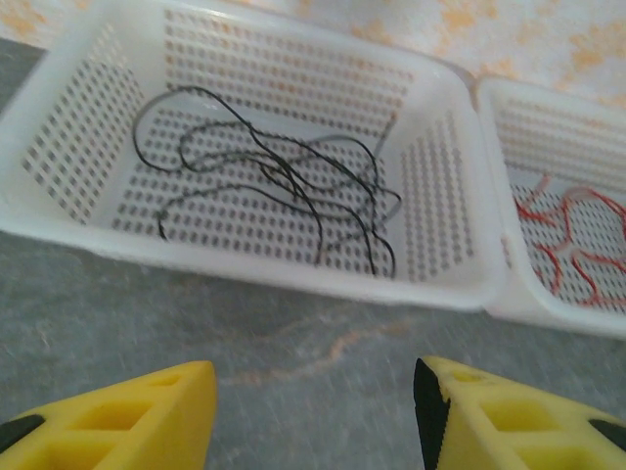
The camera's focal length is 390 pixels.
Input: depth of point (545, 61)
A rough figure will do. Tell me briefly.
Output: Point (545, 61) lies at roughly 15in from the camera.
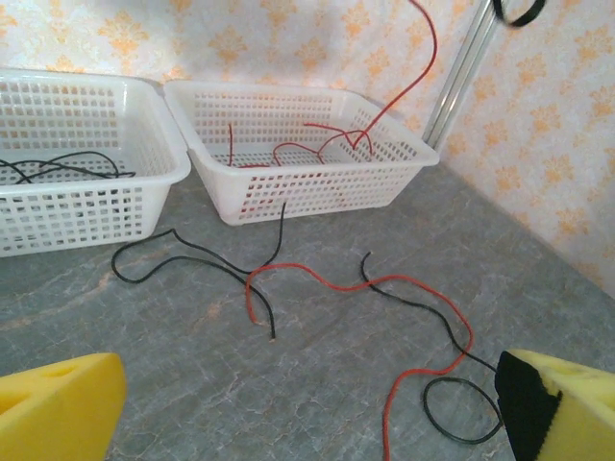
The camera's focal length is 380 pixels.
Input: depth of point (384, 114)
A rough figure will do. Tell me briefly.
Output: Point (384, 114) lies at roughly 25in from the camera.
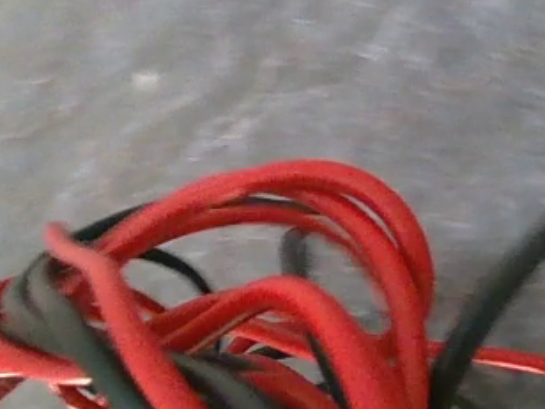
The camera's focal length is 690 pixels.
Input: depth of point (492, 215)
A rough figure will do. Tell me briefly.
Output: Point (492, 215) lies at roughly 5in from the camera.
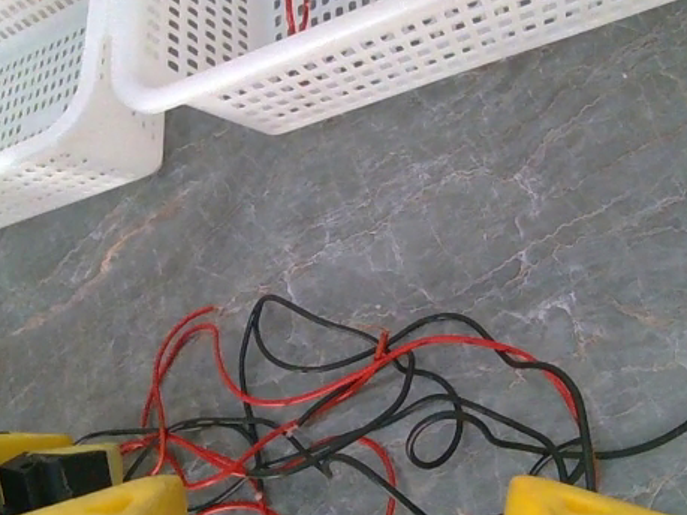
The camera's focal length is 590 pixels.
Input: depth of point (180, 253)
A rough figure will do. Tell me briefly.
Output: Point (180, 253) lies at roughly 16in from the camera.
